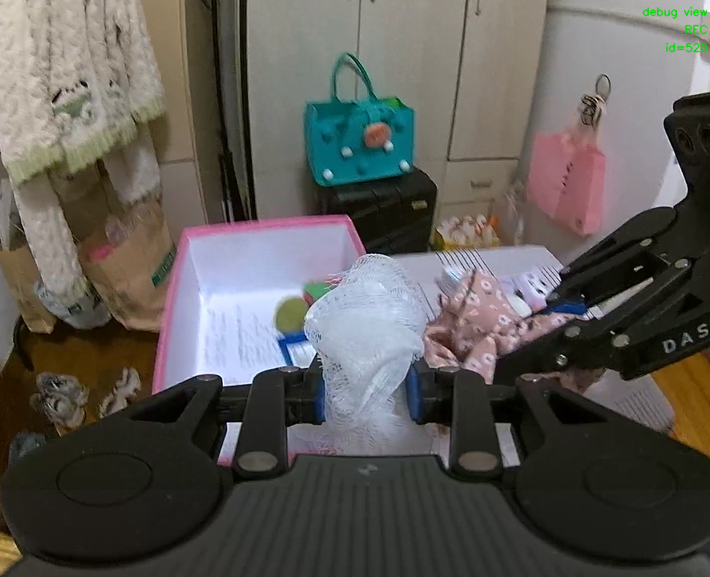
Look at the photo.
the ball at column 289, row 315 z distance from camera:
43.8 centimetres
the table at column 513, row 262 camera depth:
59.4 centimetres
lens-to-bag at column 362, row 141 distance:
96.2 centimetres
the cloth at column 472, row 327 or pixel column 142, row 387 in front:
the cloth at column 472, row 327
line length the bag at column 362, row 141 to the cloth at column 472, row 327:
89.3 centimetres
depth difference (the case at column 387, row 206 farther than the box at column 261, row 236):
61.6 centimetres
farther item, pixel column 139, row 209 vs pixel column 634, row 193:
pixel column 139, row 209
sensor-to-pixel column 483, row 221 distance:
144.3 centimetres
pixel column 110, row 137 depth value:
71.3 centimetres
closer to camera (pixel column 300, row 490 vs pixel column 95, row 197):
pixel column 300, row 490
